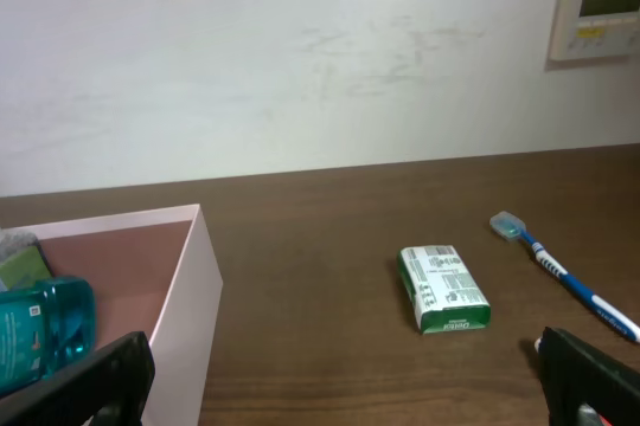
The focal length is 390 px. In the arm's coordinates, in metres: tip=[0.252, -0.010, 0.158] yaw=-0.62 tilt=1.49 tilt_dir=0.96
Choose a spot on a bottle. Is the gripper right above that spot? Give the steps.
Bottle: pixel (26, 327)
Where the gripper would land: below the image
Gap right in the image: about -0.226 m
Gap up in the image: about 0.125 m
Image right, in the arm's axes = (cos(yaw), sin(yaw)) = (cos(-0.62), sin(-0.62)) = (0.814, -0.581)
Image up, in the arm's axes = (-sin(yaw), cos(yaw)) = (0.581, 0.814)
Move = gap right * image right + gap up * image up = -0.226 * (0.814, -0.581) + 0.125 * (0.581, 0.814) = (-0.111, 0.233) m
Goal = tip + move = (0.252, -0.010) + (-0.111, 0.233) = (0.141, 0.223) m
Length of the move = sqrt((-0.111)^2 + 0.233^2) = 0.258 m
Lined up (within 0.02 m)? 0.258 >= 0.02, so no
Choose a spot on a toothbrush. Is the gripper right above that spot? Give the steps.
Toothbrush: pixel (509, 225)
Where the gripper would land: below the image
Gap right in the image: about 0.177 m
Gap up in the image: about 0.296 m
Image right, in the arm's axes = (cos(yaw), sin(yaw)) = (cos(-0.62), sin(-0.62)) = (0.814, -0.581)
Image up, in the arm's axes = (-sin(yaw), cos(yaw)) = (0.581, 0.814)
Move = gap right * image right + gap up * image up = 0.177 * (0.814, -0.581) + 0.296 * (0.581, 0.814) = (0.316, 0.138) m
Goal = tip + move = (0.252, -0.010) + (0.316, 0.138) = (0.568, 0.128) m
Length of the move = sqrt(0.316^2 + 0.138^2) = 0.345 m
Lined up (within 0.02 m)? 0.345 >= 0.02, so no
